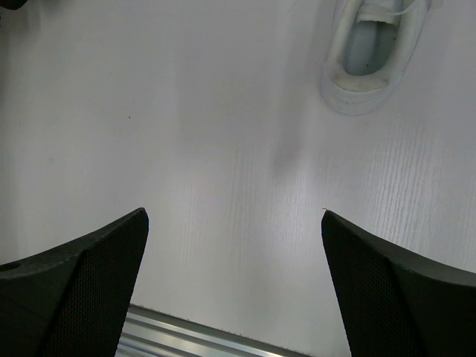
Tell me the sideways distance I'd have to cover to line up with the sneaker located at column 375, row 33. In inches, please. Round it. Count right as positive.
6
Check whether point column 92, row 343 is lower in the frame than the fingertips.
yes
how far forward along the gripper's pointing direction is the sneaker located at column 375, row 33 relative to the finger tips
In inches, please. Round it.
9
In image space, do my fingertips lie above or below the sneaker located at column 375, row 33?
below
